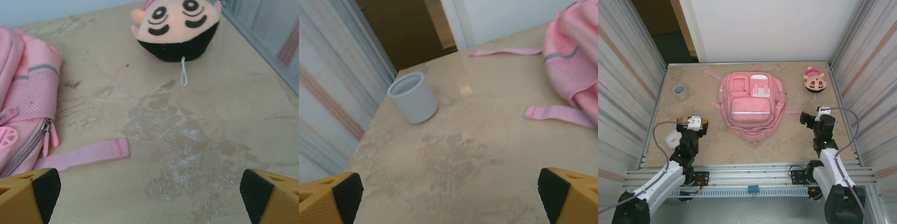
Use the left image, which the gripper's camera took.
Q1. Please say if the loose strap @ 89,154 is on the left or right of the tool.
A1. Left.

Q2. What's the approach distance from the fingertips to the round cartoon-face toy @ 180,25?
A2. 0.202 m.

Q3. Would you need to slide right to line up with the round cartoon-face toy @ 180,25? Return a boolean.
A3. True

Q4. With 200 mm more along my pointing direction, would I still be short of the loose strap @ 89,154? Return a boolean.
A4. False

